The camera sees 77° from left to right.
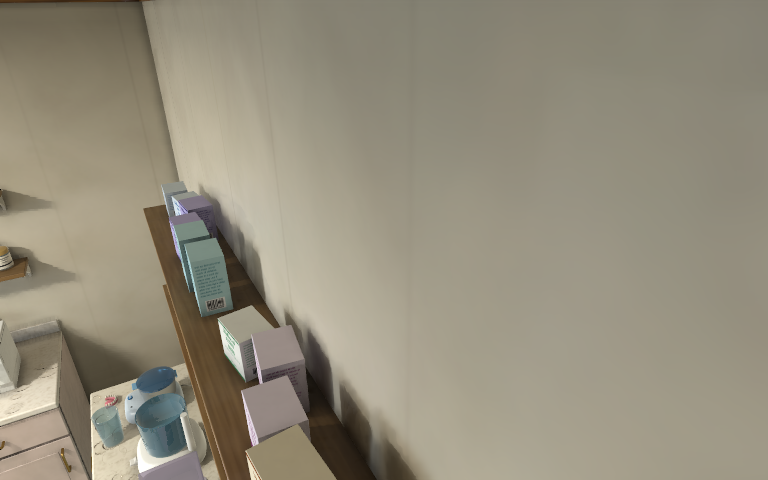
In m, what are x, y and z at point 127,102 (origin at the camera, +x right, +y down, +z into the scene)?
(-1.084, -0.581, 2.027)

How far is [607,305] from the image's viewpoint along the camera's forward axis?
0.892 ft

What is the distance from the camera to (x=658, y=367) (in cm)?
25.2

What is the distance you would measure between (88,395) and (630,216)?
2.832m

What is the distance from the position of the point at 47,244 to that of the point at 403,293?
7.119ft

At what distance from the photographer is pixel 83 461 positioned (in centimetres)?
200.6

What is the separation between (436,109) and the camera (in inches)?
14.58

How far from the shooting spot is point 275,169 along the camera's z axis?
0.797 metres

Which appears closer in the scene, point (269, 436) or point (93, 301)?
point (269, 436)

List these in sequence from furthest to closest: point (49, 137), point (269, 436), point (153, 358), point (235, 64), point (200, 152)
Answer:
point (153, 358) → point (49, 137) → point (200, 152) → point (235, 64) → point (269, 436)

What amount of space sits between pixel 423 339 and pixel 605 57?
0.312 m

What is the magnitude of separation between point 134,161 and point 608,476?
2265 millimetres

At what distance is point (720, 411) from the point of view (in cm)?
22.9

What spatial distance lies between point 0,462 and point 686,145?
2.423 metres

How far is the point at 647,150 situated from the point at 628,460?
183 millimetres

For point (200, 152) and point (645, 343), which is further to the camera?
point (200, 152)

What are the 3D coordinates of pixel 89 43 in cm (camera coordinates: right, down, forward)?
(-115.9, -77.3, 188.7)

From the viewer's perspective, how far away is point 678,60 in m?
0.209

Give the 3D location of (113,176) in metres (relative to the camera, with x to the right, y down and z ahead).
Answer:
(-1.188, -0.279, 2.107)

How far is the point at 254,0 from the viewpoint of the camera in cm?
69.1

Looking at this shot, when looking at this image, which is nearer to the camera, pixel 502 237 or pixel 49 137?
pixel 502 237

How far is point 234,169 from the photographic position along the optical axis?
42.86 inches

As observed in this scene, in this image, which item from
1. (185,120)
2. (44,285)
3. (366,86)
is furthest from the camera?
(44,285)
